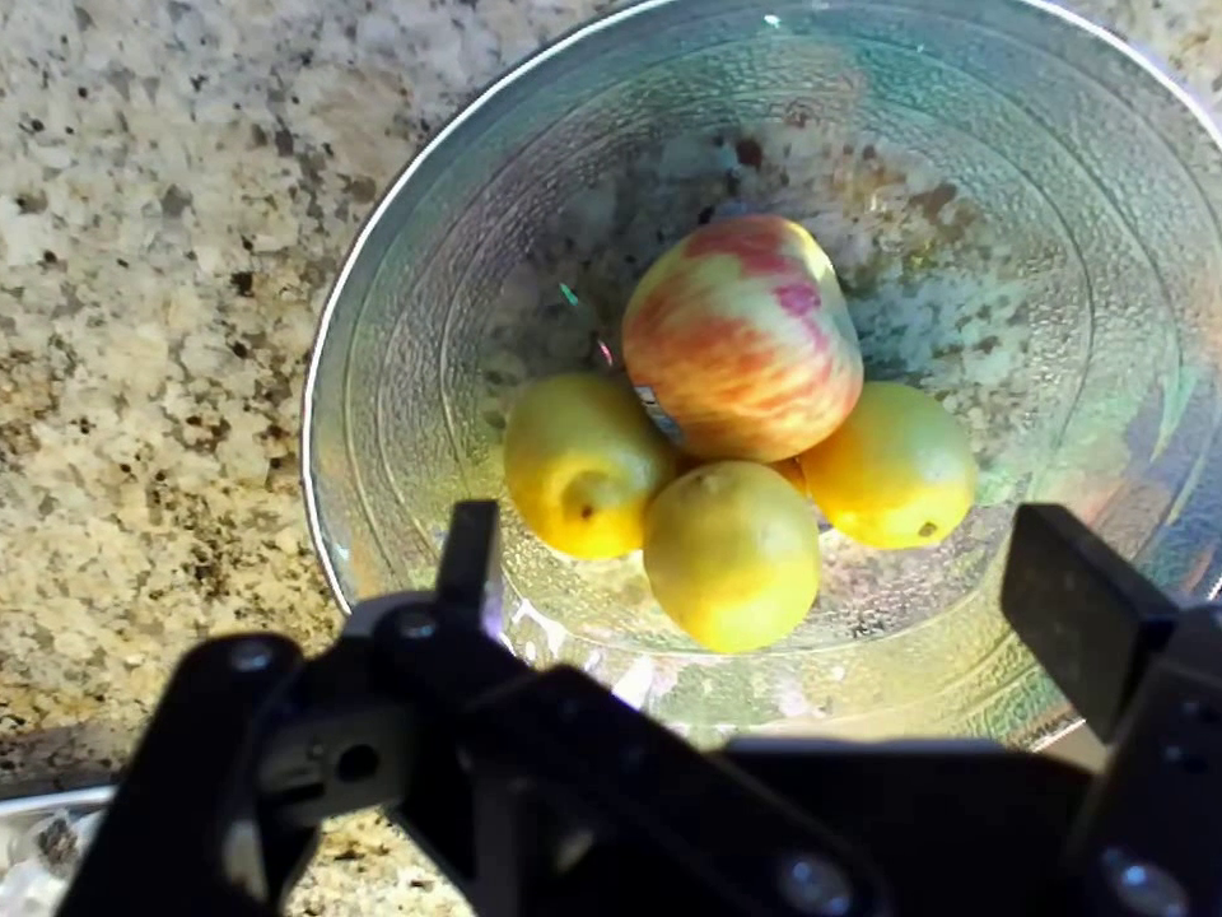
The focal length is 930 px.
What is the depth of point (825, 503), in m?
0.338
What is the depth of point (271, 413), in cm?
38.7
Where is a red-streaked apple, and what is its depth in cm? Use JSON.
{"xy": [744, 338], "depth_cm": 27.8}
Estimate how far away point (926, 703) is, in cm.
39.5
